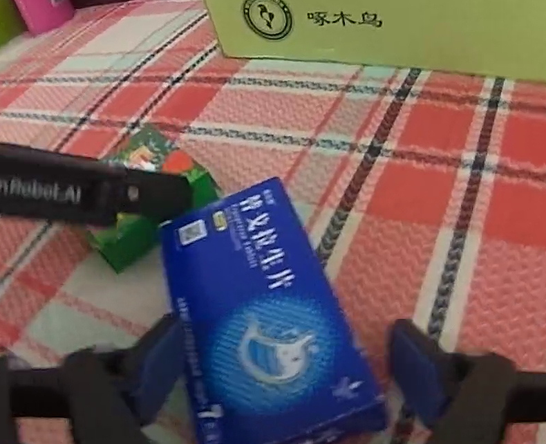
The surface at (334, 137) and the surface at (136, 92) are 16.0 cm apart.
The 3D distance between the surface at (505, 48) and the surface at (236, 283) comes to 19.6 cm.
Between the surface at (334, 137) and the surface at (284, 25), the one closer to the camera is the surface at (334, 137).
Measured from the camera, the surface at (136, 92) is 34.0 cm away.
